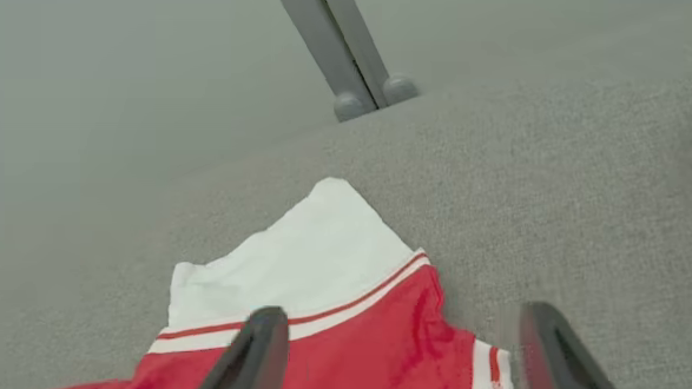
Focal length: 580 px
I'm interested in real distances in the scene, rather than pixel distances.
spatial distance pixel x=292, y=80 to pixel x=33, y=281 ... 0.394 m
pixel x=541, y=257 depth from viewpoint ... 0.260 m
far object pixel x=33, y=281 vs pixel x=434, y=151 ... Pixel x=33, y=281
